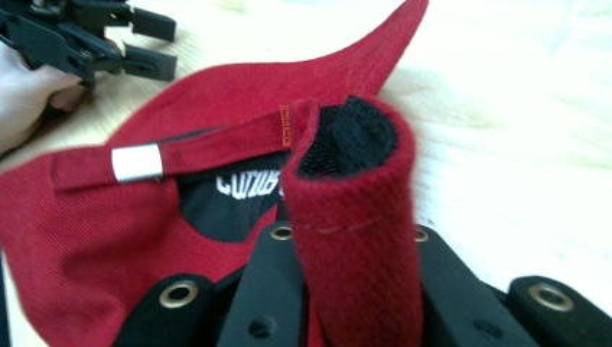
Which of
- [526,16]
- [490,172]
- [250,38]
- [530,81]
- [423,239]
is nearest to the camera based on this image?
[423,239]

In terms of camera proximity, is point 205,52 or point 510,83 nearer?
point 510,83

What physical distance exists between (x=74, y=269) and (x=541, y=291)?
0.195m

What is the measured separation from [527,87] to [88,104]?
14.41 inches

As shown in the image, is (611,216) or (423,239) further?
(611,216)

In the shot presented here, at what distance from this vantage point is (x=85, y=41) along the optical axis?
0.232 metres

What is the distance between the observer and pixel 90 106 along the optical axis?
1.015 feet

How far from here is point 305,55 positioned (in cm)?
24.5

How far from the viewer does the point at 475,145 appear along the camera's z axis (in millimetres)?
157

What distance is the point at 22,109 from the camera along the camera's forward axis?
0.885ft

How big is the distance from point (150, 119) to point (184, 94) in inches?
1.27

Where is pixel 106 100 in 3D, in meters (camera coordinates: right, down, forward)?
(-0.195, -0.071, 0.305)

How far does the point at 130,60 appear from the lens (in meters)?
0.252

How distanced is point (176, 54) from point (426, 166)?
0.272 meters

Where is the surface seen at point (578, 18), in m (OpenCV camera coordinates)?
(0.159, -0.091, 0.183)

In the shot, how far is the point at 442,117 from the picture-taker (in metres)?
0.172

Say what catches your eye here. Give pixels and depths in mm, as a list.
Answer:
- silver tag [136, 164]: 181 mm

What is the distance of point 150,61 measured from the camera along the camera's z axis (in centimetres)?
25.8
